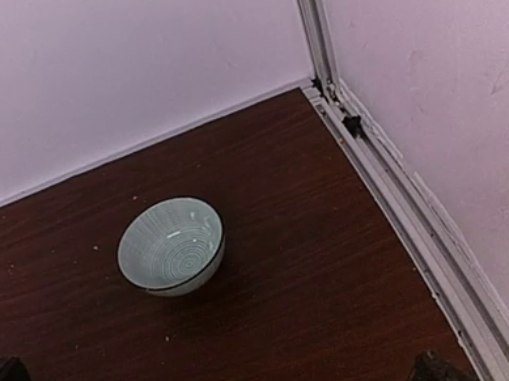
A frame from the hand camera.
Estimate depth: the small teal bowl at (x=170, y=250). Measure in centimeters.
45.4cm.
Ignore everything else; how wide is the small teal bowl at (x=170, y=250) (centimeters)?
10.9cm.
